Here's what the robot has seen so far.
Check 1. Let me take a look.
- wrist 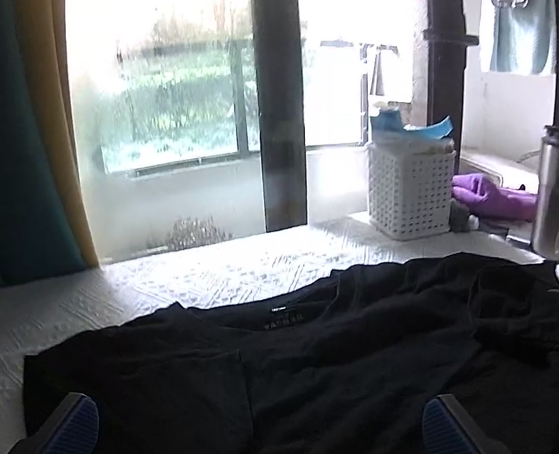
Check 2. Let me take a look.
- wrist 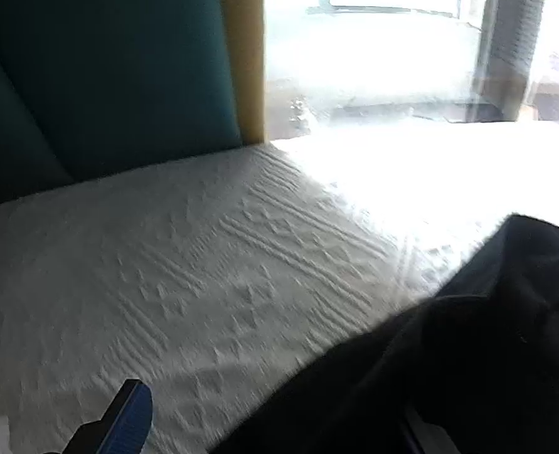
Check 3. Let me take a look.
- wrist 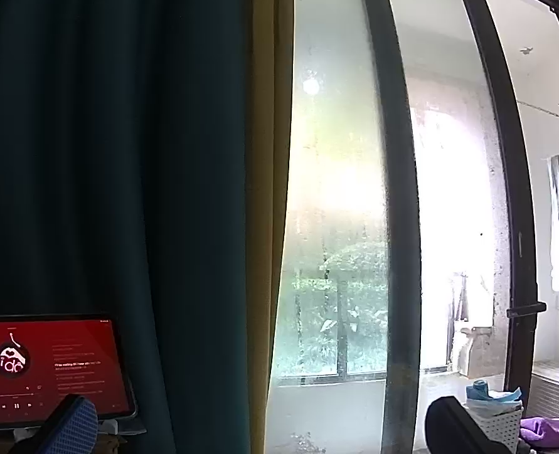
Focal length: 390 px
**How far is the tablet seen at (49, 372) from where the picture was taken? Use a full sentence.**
From where the picture was taken, the tablet seen at (49, 372) is about 44.6 centimeters away.

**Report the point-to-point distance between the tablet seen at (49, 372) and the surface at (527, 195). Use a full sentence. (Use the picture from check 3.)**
The segment joining the tablet seen at (49, 372) and the surface at (527, 195) has a length of 101.3 centimeters.

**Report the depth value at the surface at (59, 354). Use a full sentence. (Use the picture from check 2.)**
Along the camera's viewing axis, the surface at (59, 354) is 14.4 centimeters out.

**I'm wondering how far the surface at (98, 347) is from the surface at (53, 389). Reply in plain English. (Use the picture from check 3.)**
Straight-line distance, the surface at (53, 389) to the surface at (98, 347): 10.0 centimeters.

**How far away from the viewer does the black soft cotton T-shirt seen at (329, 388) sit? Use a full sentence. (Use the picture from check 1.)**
Along the camera's viewing axis, the black soft cotton T-shirt seen at (329, 388) is 26.3 centimeters out.

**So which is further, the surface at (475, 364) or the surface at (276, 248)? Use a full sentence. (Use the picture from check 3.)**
Measured from the camera, the farther of the surface at (475, 364) and the surface at (276, 248) is the surface at (475, 364).

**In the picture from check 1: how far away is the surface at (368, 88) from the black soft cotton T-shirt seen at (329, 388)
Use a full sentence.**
The surface at (368, 88) lies at a distance from the black soft cotton T-shirt seen at (329, 388) of about 50.8 centimeters.

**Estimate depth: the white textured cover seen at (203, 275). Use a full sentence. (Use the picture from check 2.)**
The white textured cover seen at (203, 275) appears at a camera distance of 17.9 centimeters.

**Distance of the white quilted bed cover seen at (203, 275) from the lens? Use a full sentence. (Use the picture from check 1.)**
From the look of it, the white quilted bed cover seen at (203, 275) is 43.6 centimeters from the camera.

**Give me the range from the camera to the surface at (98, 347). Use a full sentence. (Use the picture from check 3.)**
The photo places the surface at (98, 347) at a depth of 51.4 centimeters.

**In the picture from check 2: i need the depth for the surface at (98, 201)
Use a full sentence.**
The surface at (98, 201) sits 22.5 centimeters from the camera.

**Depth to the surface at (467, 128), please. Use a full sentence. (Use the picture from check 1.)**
The surface at (467, 128) sits 232.8 centimeters from the camera.

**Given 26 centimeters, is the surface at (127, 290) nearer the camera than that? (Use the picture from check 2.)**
Yes.

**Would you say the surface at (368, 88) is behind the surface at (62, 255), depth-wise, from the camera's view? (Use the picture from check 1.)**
Yes.

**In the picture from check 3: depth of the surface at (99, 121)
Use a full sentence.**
The camera's distance to the surface at (99, 121) comes out to 52.4 centimeters.

